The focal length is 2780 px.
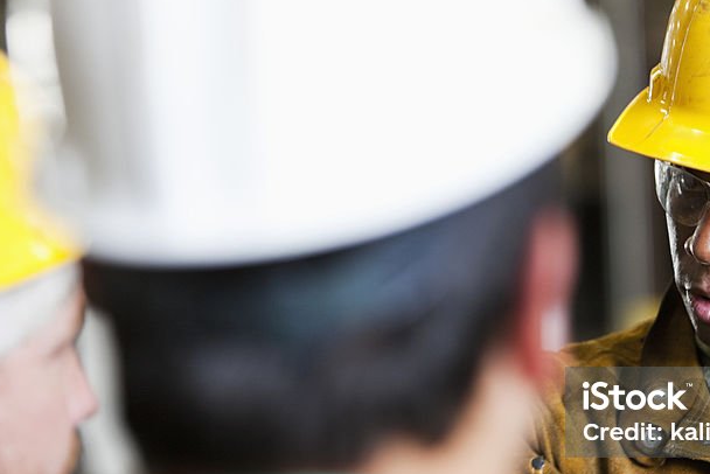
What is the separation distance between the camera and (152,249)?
1.90 metres

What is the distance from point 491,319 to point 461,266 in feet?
0.16

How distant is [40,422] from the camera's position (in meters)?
4.03

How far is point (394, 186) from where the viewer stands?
1923mm

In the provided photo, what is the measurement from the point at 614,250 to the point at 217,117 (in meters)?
9.09

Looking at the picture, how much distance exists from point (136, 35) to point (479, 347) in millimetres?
315

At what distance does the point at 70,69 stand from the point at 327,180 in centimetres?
19

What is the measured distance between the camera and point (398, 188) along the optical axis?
1922 millimetres

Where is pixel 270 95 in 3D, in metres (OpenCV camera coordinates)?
(-0.06, -0.10, 1.87)

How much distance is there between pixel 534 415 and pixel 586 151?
399cm

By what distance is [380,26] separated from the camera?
191 centimetres

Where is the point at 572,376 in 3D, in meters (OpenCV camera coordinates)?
(0.28, 0.18, 3.60)

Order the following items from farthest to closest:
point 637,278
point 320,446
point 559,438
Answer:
1. point 637,278
2. point 559,438
3. point 320,446

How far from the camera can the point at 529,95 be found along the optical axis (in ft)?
6.74

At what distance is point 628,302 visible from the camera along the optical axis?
933 centimetres

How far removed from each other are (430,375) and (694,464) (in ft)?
5.48

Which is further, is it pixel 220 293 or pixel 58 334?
pixel 58 334

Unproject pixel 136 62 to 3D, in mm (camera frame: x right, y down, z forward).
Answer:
(-145, -116, 1851)

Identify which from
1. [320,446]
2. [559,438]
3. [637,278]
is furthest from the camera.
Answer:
[637,278]

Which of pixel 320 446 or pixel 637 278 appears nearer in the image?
pixel 320 446

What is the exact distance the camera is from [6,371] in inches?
157

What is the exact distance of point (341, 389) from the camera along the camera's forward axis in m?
1.83

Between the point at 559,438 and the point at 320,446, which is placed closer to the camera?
the point at 320,446
